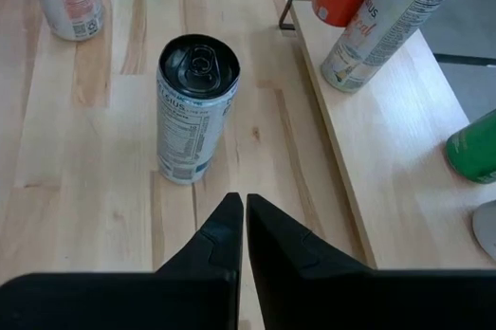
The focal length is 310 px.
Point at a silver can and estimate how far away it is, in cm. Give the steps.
Position in the image: (72, 6)
Opposite edges: (45, 14), (102, 14)
Apparent size = 102 - 45 = 57 px
Actual size ≈ 6.4 cm
Distance from the camera = focal length * actual size / apparent size = 310 * 6.4 / 57 = 34.8 cm
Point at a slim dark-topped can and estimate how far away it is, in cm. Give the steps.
Position in the image: (198, 65)
Opposite edges: (158, 104), (227, 114)
Apparent size = sqrt((227 - 158)^2 + (114 - 104)^2) = 70 px
Actual size ≈ 5.0 cm
Distance from the camera = focal length * actual size / apparent size = 310 * 5.0 / 70 = 22.1 cm
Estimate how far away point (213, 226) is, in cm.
7.8
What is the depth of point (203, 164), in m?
0.294
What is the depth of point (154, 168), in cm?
33.4
